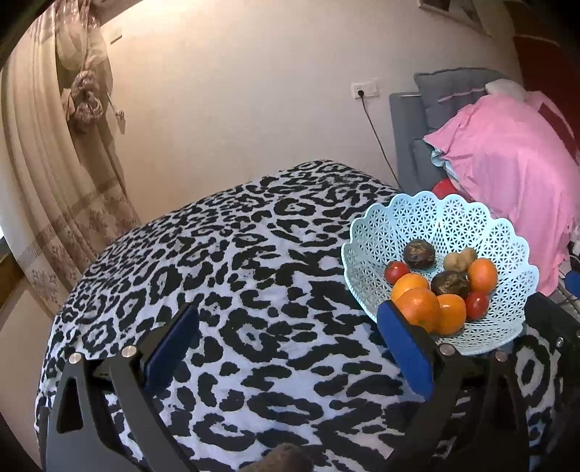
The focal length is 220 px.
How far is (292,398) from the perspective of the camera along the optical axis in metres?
0.152

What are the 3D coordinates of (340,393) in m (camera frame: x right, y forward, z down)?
(0.043, 0.146, 0.124)

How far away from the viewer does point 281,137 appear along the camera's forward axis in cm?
112.3

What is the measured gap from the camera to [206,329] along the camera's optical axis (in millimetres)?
230

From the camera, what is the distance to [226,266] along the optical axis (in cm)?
30.8

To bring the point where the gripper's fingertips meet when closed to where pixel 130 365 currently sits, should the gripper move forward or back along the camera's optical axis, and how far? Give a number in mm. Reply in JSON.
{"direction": "back", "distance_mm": 77}

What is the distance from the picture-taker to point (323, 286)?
0.799 feet

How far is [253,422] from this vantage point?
0.138 meters

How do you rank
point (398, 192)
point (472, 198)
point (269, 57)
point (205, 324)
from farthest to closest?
point (269, 57) > point (472, 198) > point (398, 192) > point (205, 324)

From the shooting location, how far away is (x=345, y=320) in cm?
20.2

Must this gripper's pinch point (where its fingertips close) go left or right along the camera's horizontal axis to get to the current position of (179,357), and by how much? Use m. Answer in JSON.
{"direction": "left", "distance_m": 0.047}

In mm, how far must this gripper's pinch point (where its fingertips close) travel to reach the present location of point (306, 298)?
111

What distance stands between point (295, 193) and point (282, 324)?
0.290 m

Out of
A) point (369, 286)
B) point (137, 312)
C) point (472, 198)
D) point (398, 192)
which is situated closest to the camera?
point (369, 286)

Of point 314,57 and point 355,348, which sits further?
point 314,57

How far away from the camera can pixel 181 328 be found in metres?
0.086

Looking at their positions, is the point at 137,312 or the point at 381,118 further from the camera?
the point at 381,118

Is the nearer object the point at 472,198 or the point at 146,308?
the point at 146,308

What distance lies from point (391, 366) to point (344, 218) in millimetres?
232

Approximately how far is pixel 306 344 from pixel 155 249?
365mm

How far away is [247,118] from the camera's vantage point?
40.89 inches

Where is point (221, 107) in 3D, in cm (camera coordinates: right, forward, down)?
(-34.3, 98.2, -68.9)

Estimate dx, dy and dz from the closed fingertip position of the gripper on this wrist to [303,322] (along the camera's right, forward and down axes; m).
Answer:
(0.016, 0.082, 0.047)

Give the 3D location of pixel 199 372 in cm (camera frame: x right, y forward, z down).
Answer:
(-8.9, 18.5, 13.5)

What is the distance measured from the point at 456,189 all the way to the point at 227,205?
112.0 cm

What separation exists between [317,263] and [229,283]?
0.117 meters

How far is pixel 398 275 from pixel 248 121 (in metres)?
1.118
